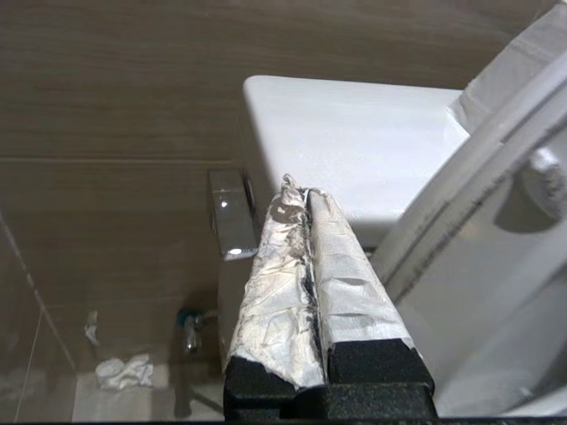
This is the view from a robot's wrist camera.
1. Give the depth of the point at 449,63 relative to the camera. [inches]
18.6 inches
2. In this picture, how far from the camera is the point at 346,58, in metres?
0.441 metres
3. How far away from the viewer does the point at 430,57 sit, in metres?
0.462 metres
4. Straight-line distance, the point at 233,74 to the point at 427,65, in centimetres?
23.4 centimetres
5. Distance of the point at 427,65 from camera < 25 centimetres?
no
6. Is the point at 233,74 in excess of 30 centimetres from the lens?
yes
